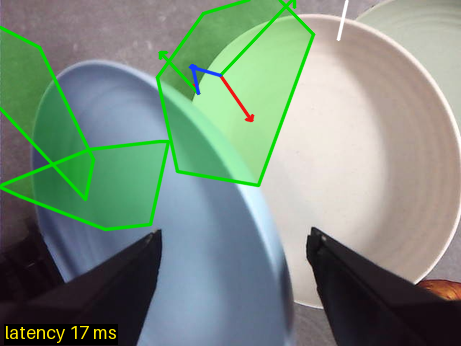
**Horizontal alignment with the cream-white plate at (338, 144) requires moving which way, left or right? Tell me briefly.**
right

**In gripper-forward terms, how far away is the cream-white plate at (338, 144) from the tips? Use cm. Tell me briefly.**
10.5 cm or so.

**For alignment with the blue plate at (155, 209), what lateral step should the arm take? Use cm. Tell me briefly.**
About 4.6 cm left, I think.

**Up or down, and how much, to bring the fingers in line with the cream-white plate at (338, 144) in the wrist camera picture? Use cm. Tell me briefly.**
Estimate: 1.1 cm up.

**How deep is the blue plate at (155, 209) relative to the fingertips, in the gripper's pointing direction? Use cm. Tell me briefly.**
Approx. 5.3 cm.

